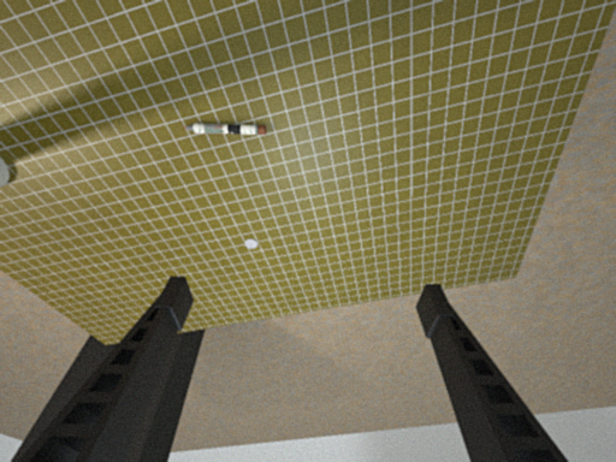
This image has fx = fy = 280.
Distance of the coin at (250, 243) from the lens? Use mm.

504

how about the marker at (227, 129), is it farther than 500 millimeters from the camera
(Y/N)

N

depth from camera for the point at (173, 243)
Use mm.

502

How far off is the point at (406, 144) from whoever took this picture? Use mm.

396

